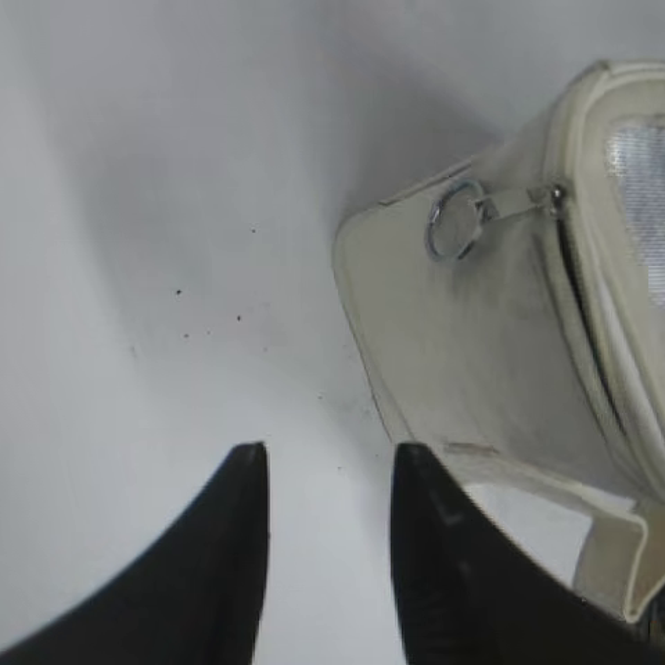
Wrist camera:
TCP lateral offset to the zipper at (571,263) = Right: 3 inches.
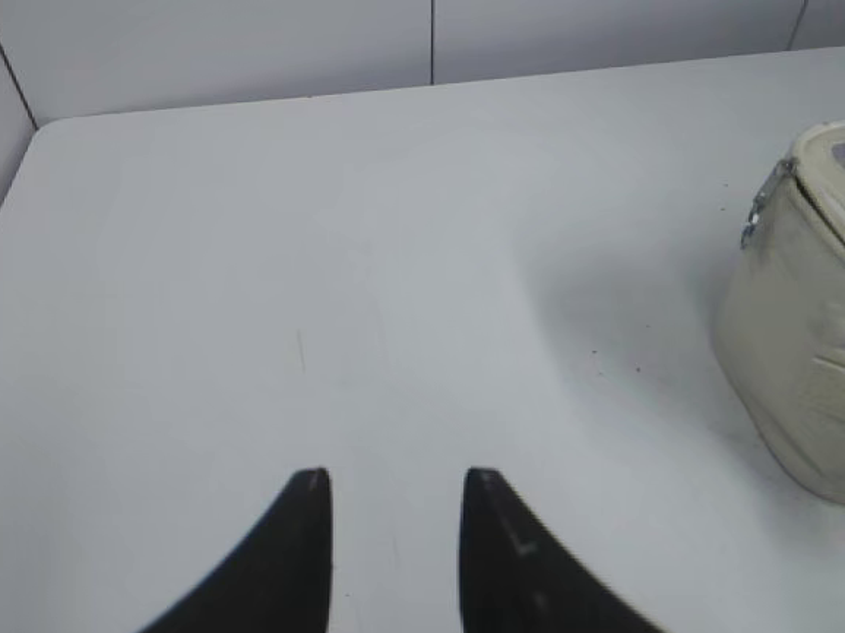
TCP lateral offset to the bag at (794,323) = Right: 8 inches.
